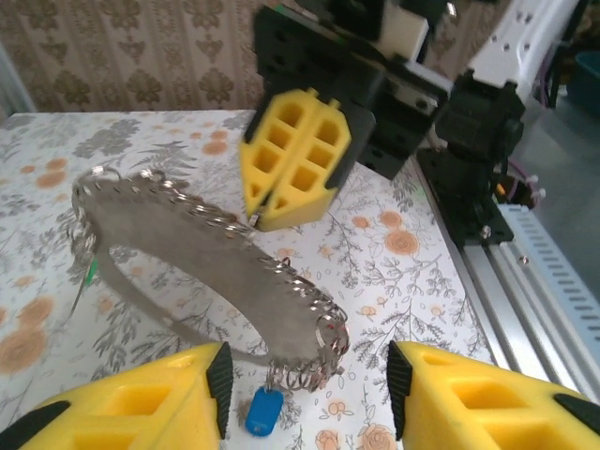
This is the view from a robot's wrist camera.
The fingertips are 22.2cm off the table.
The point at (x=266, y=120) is 23.2cm above the table.
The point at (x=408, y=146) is 20.8cm above the table.
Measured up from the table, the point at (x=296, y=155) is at 22.1cm.
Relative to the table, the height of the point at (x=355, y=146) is 22.5cm.
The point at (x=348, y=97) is 24.1cm above the table.
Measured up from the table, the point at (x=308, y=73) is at 24.6cm.
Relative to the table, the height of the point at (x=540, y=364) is 0.0cm.
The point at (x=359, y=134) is 22.9cm above the table.
